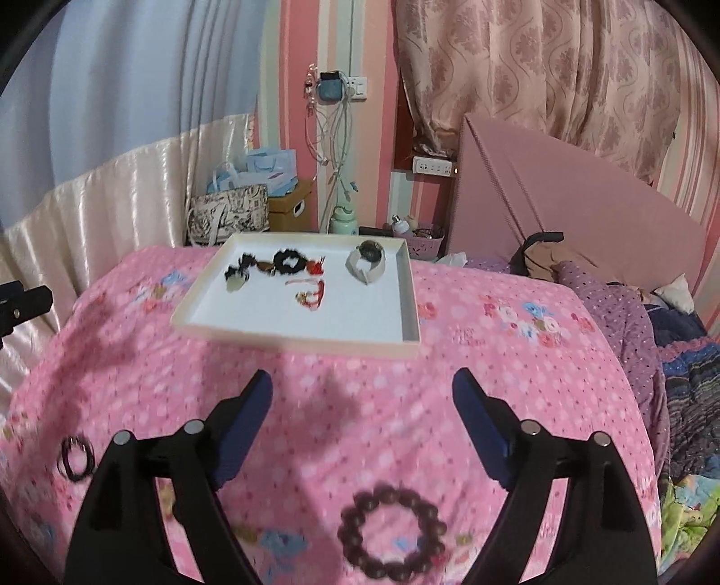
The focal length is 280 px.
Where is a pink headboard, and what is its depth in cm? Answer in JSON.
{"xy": [523, 181], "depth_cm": 81.2}
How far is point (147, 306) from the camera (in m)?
0.361
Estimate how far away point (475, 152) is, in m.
0.793
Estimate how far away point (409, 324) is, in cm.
35.9
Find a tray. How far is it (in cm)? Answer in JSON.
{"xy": [358, 319], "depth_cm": 37.8}
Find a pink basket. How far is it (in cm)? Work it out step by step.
Location: (423, 248)
Edges: (406, 239), (441, 243)
Span in the image = √((441 - 406)² + (243 - 239)²) = 35 px
Real span ≈ 13.5 cm
Distance from the camera = focal length × real span / span in the image = 280 × 13.5 / 35 = 108.0 cm
